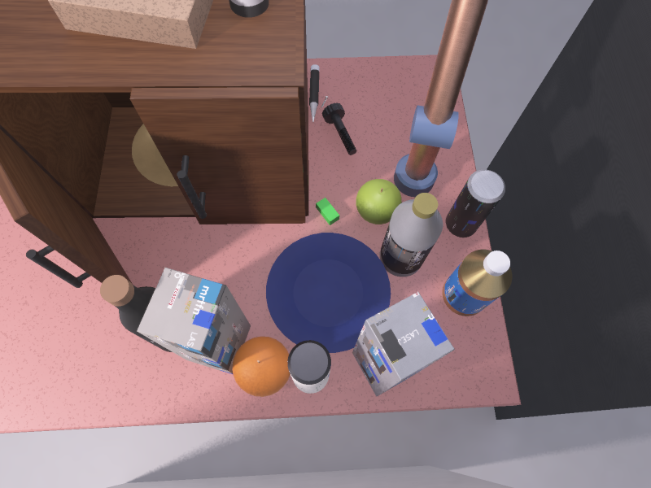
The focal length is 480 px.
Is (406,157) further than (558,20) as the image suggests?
No

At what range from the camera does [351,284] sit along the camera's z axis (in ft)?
2.47

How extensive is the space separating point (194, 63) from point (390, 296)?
422 mm

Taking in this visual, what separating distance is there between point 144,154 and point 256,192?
25.4 centimetres

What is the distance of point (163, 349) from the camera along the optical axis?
2.273ft

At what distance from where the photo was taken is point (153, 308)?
0.52 m

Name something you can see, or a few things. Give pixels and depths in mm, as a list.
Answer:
- bottle [411, 235]: 632 mm
- block [327, 211]: 785 mm
- plate [326, 289]: 749 mm

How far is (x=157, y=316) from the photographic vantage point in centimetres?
51.9

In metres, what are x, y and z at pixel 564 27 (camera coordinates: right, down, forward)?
(0.957, -0.869, 1.938)

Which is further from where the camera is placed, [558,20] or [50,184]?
[558,20]

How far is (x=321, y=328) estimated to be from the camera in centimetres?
72.6

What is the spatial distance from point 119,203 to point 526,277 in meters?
0.90

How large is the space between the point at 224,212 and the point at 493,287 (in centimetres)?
40.8

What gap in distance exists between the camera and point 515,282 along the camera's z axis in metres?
1.22

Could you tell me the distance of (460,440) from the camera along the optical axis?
136.3 centimetres

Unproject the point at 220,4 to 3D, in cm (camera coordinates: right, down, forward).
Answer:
(-11.8, -26.9, 54.3)

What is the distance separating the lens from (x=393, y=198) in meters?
0.74
